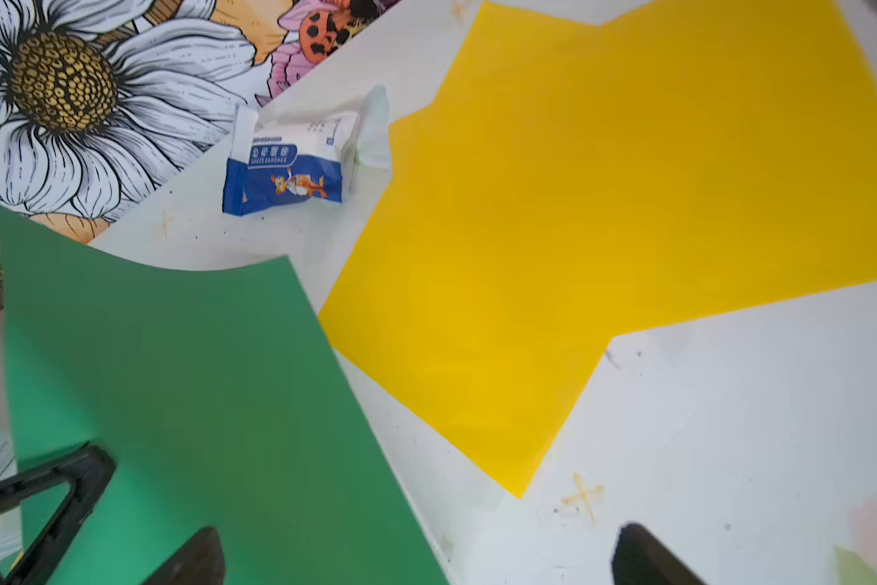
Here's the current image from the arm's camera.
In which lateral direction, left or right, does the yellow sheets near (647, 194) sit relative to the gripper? right
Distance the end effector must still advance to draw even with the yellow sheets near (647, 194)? 0.22 m
